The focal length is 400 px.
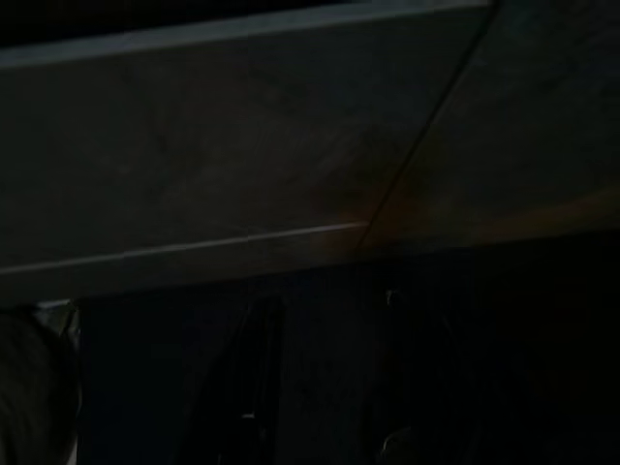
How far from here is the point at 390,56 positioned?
0.422ft

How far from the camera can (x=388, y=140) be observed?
19.3cm

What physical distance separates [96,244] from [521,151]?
310 millimetres

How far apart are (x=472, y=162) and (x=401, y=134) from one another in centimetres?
7.5

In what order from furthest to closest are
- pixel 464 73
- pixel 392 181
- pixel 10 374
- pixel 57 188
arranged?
pixel 10 374 > pixel 392 181 > pixel 57 188 > pixel 464 73

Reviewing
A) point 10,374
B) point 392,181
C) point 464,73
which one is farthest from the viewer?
point 10,374

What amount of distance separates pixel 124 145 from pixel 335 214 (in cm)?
18.5

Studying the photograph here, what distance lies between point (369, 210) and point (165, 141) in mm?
190

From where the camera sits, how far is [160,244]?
334 millimetres

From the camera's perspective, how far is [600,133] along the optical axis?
0.715ft

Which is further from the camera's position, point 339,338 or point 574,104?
point 339,338

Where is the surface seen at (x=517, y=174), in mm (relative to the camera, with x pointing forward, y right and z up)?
(279, 145, 42)

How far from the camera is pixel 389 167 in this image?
0.740 ft

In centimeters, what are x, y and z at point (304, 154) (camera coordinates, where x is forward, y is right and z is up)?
(19.5, -0.5, 3.9)

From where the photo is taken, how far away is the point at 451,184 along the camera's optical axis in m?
0.279

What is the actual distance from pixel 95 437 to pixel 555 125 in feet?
2.221

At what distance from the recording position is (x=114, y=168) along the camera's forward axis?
179 mm

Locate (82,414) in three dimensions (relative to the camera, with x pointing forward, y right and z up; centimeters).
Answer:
(57.2, -34.3, -26.6)

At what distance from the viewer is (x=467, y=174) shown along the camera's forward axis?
0.261 metres

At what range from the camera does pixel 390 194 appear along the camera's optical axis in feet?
0.922

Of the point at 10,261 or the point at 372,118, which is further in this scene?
the point at 10,261

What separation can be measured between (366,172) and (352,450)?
50.3cm

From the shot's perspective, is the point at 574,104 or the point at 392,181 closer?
the point at 574,104
